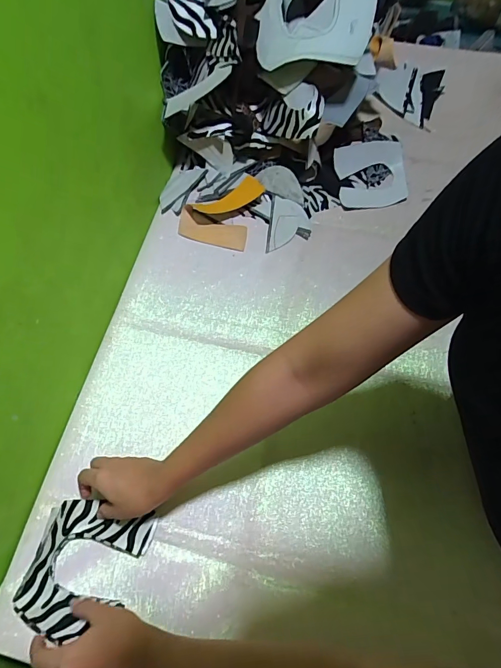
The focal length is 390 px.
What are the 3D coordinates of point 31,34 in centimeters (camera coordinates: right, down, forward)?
(-19.7, -27.0, 35.1)

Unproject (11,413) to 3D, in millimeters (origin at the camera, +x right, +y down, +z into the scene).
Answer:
(-269, 89, 442)

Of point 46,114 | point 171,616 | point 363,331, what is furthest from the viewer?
point 171,616

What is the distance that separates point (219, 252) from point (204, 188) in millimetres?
137

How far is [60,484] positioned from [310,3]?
78.3 centimetres

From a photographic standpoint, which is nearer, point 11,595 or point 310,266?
point 11,595

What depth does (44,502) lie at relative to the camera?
0.52 meters

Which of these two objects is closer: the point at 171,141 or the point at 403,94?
the point at 171,141

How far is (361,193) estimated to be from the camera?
709mm

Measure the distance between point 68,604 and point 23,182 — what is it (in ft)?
1.55

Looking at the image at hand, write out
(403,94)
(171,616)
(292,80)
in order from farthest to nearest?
1. (403,94)
2. (292,80)
3. (171,616)

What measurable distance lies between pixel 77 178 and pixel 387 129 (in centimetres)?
59.9

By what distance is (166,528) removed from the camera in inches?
19.74

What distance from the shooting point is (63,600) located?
1.503 ft

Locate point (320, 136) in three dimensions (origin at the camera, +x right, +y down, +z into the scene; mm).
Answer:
(119, -334, 655)

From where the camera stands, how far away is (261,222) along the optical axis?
69.0 cm

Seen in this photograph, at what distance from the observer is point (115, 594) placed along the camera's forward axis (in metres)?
0.47

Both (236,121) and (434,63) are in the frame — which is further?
(434,63)

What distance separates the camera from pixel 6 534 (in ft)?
1.55

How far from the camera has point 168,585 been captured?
1.561 ft

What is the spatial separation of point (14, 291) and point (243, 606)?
0.45m

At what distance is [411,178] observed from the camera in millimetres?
720

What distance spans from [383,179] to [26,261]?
0.61 m
